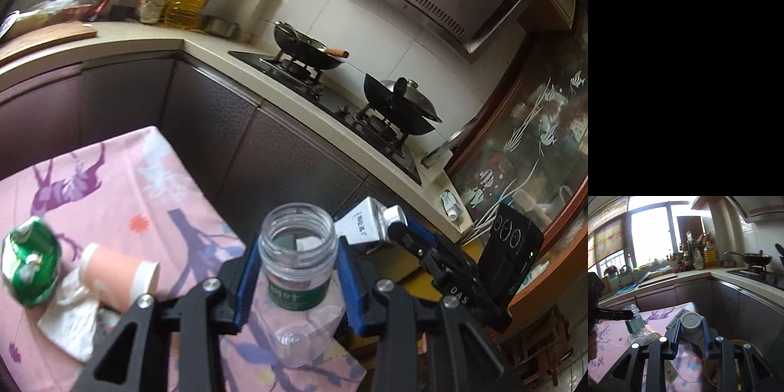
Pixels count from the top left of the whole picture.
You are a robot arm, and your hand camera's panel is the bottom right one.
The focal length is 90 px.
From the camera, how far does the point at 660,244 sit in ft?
4.06

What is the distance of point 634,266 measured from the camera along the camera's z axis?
1.23m

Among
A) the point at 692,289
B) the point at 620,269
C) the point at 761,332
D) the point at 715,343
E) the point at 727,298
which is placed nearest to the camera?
the point at 715,343

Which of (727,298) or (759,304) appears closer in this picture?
(759,304)

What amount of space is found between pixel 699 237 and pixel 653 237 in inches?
28.28

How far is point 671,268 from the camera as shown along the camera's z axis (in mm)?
1153

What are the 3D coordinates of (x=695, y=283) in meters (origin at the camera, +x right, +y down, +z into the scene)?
(0.084, -0.101, 0.870)

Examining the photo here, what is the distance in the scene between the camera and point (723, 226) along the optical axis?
0.95 m

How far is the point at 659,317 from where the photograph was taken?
0.51 m

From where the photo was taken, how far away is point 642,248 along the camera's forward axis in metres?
1.21

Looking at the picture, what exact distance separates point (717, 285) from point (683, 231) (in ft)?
3.44

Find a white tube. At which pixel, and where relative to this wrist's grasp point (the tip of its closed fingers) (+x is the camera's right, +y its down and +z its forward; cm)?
(690, 322), offset (-0.3, -0.9, -1.8)

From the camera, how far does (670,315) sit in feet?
1.66

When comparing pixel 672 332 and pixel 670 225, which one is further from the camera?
pixel 670 225

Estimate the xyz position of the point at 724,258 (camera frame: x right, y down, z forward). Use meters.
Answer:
(0.503, -0.479, 1.095)

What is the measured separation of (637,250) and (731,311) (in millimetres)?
1502

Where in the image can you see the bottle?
[636, 324]

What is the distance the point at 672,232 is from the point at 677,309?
1237mm

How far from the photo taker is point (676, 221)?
1.16 m
